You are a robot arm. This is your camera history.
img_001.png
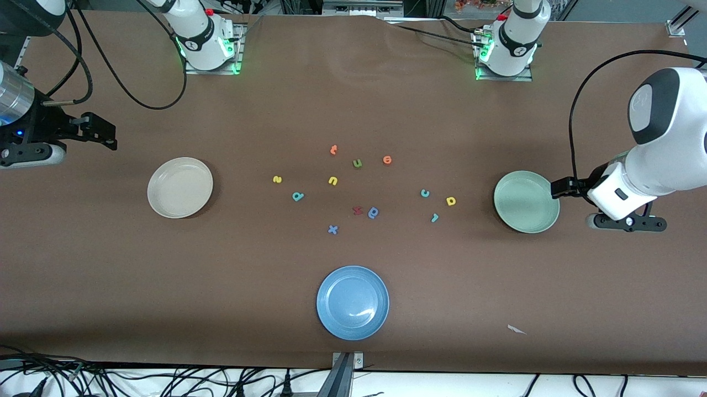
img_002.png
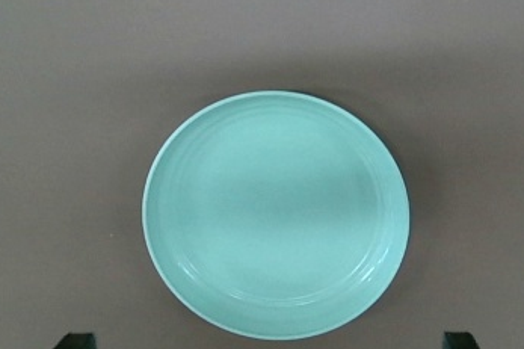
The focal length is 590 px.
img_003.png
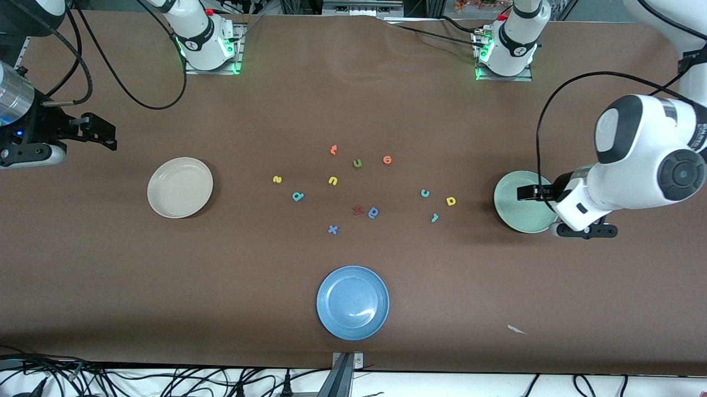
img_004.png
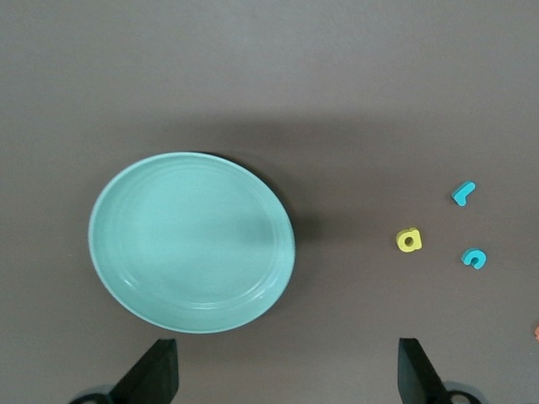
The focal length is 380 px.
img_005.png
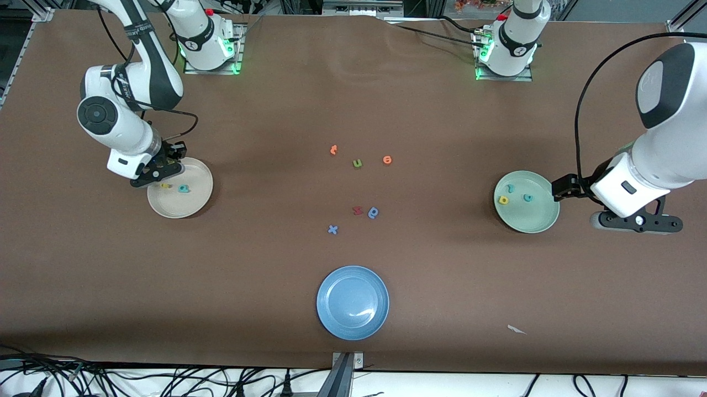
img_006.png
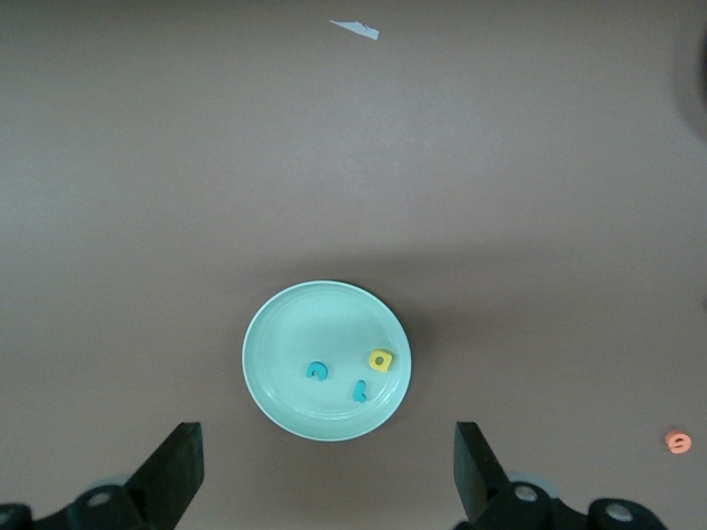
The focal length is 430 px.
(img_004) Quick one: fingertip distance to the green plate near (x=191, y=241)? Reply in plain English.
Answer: Distance from the claw tips to the green plate near (x=191, y=241) is estimated at 0.253 m.
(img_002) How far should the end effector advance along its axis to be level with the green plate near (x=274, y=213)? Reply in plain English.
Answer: Projected onto the approach axis, the distance from the fingertips to the green plate near (x=274, y=213) comes to 0.288 m.
